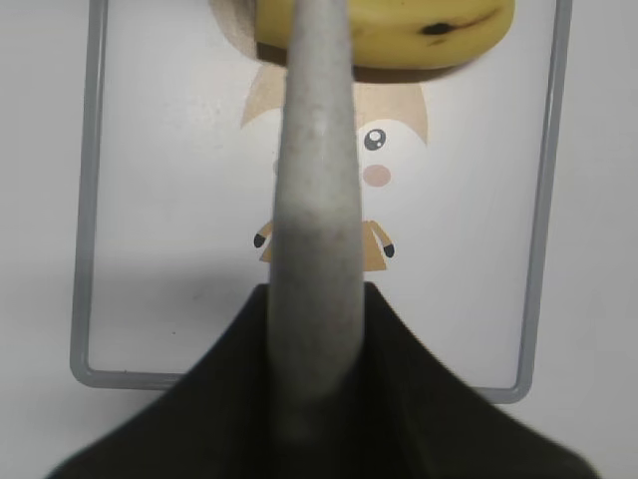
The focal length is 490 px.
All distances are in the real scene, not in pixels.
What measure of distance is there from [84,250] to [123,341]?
46mm

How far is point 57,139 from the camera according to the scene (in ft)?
0.739

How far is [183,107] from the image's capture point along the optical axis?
0.226 m

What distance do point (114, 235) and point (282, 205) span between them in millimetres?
167

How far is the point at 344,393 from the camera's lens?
88mm

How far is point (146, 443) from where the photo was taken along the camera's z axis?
6.1 cm

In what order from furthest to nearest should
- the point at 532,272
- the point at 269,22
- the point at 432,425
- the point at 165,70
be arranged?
the point at 532,272 > the point at 165,70 > the point at 269,22 > the point at 432,425

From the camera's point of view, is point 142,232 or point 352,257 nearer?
point 352,257

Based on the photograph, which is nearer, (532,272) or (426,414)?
(426,414)

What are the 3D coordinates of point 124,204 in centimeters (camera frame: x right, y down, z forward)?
(-9.1, -0.8, 22.7)

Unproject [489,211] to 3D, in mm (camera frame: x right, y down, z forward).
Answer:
(83, -5, 241)

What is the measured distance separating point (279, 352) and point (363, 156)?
157 millimetres

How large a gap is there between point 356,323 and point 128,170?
17.2cm

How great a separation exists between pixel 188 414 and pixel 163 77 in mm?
189

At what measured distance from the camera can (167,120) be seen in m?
0.226

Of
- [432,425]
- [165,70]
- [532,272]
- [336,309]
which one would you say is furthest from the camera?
[532,272]

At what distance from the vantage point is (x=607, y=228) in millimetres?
250

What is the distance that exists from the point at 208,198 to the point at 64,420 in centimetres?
12.8

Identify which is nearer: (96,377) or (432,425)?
(432,425)

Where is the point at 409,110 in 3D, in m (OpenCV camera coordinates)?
(0.042, -0.053, 0.234)

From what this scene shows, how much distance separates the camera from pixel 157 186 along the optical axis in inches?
8.96

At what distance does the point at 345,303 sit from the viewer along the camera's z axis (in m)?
0.087

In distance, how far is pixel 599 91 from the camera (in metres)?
0.243
